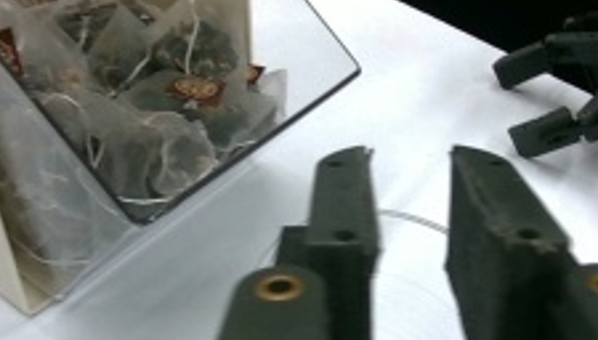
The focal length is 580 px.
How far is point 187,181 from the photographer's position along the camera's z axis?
0.177m

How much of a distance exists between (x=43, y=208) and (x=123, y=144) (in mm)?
34

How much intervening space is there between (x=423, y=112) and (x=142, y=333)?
232 mm

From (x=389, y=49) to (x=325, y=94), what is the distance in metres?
0.233

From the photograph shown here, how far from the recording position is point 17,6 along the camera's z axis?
0.227 m

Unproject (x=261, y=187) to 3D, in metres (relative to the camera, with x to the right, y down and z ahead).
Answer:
(-0.017, 0.008, 0.293)

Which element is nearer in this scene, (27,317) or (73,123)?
(73,123)

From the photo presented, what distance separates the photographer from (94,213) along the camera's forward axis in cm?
18.5

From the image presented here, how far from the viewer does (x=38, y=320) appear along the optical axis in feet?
0.717

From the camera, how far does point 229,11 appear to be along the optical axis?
0.264 metres

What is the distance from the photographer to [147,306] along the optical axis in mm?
230

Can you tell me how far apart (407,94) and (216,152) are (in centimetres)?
23.1

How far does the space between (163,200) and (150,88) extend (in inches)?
2.96

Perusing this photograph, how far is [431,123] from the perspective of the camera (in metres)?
0.371

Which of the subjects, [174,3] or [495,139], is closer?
[174,3]

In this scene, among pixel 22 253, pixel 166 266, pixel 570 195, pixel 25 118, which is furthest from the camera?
pixel 570 195

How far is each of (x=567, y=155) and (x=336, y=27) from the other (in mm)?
198

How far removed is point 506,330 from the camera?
0.076 meters

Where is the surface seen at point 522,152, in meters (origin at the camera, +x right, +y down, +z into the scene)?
(0.143, -0.011, 0.355)

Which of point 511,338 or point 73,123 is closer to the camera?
point 511,338

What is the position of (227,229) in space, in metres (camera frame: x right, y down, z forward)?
(-0.031, 0.027, 0.268)

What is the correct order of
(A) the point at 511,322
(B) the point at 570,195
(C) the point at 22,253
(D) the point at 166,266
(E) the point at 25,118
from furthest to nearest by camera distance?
(B) the point at 570,195
(D) the point at 166,266
(C) the point at 22,253
(E) the point at 25,118
(A) the point at 511,322

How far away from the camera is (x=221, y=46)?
10.36 inches
